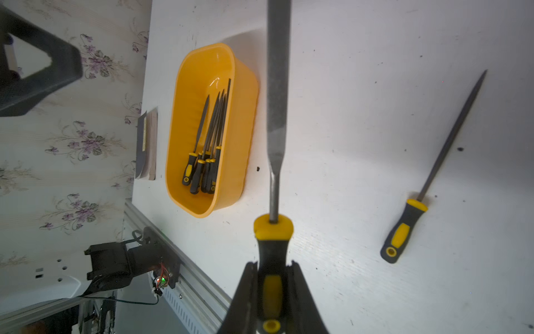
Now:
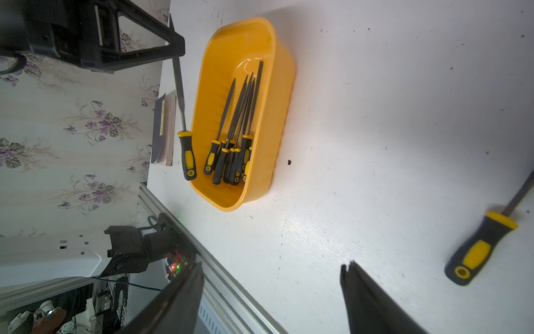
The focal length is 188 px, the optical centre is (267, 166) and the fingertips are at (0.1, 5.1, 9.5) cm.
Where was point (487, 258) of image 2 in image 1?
[408, 237]
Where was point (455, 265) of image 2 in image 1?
[386, 246]
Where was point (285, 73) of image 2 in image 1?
[247, 90]
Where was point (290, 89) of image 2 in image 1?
[255, 103]
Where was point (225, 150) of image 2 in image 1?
[201, 161]
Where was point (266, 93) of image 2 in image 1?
[228, 109]
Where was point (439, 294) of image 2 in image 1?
[380, 274]
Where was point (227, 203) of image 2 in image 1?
[202, 210]
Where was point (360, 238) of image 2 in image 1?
[318, 232]
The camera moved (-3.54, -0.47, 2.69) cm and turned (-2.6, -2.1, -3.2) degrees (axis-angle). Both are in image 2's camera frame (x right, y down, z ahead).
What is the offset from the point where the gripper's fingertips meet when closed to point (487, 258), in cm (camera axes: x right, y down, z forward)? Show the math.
In image 1: (408, 237)
Lens distortion: small
Without the rotation = (408, 237) rotated by (2.6, 2.1, 3.2) degrees = (412, 237)
Disparity in x = 412 - 487 = -75 px
Pixels from centre = 412 - 267 = 145 px
Depth = (focal length * move right - pixels from centre * move ahead) / disparity = (188 * (-3.54) - 145 * 2.69) / (-75) = (-665.52 - 390.05) / (-75) = -1055.57 / (-75) = 14.1 cm
Right of the camera ≈ 16.6 cm
Down from the camera ≈ 6.5 cm
Offset = (right, down, depth) - fingertips = (16.6, 6.5, 14.1) - (0.1, 5.1, 9.5) = (16.5, 1.4, 4.6) cm
Is that point where the fingertips would close? no
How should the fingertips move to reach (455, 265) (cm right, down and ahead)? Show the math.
In image 1: (386, 246)
Lens distortion: small
Without the rotation = (386, 246) rotated by (2.6, 2.1, 3.2) degrees = (389, 245)
Disparity in x = 389 - 455 = -66 px
Pixels from centre = 389 - 267 = 122 px
Depth = (focal length * move right - pixels from centre * move ahead) / disparity = (188 * (-3.54) - 122 * 2.69) / (-66) = (-665.52 - 328.18) / (-66) = -993.7 / (-66) = 15.1 cm
Right of the camera ≈ 15.2 cm
Down from the camera ≈ 7.5 cm
Offset = (right, down, depth) - fingertips = (15.2, 7.5, 15.1) - (0.1, 5.1, 9.5) = (15.1, 2.4, 5.6) cm
Is that point where the fingertips would close? no
